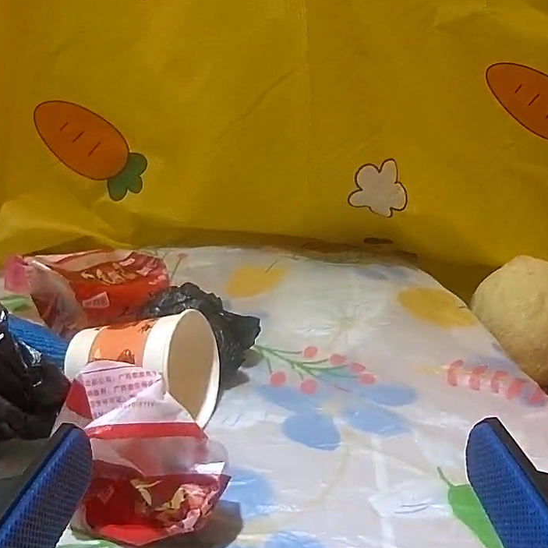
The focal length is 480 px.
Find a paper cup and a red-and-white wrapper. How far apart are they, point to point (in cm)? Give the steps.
Paper cup: at (176, 346), depth ~ 26.4 cm
Red-and-white wrapper: at (159, 476), depth ~ 18.7 cm
Difference in the image plane ~ 4.8 cm
Depth difference = 26.4 - 18.7 = 7.7 cm
Total distance = sqrt(difference in the image plane**2 + depth difference**2) = sqrt(4.8**2 + 7.7**2) = 9.1 cm
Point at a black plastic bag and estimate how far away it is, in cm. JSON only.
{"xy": [237, 332], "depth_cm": 33.8}
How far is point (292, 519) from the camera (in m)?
0.218
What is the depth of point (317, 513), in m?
0.222
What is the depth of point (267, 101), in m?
0.446
